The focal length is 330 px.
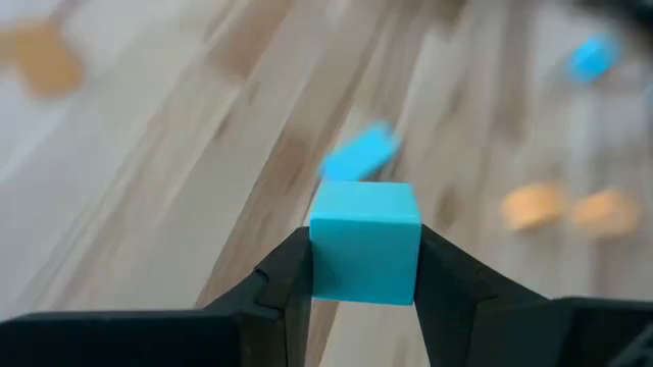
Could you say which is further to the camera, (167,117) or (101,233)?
(167,117)

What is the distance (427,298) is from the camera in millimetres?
82

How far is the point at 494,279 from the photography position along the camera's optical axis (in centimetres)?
6.9

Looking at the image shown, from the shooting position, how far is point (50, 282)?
184 millimetres

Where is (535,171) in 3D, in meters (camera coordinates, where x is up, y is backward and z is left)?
(0.015, -0.322, -0.203)

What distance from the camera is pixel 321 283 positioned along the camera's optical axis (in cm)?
9.7

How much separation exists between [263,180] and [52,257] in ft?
0.43

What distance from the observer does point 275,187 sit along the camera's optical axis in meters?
0.24

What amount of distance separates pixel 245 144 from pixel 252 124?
0.02m

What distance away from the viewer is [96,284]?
0.19 metres

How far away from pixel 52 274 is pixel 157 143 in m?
0.10

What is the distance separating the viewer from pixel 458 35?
36.0 cm

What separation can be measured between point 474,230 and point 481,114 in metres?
0.12

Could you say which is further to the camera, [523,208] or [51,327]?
[523,208]

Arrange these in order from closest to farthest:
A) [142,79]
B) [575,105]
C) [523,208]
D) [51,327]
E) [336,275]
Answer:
1. [51,327]
2. [336,275]
3. [142,79]
4. [523,208]
5. [575,105]

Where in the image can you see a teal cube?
(364, 242)

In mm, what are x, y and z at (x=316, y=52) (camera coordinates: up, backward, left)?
(120, -294, 11)

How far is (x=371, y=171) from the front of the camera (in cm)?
26.0
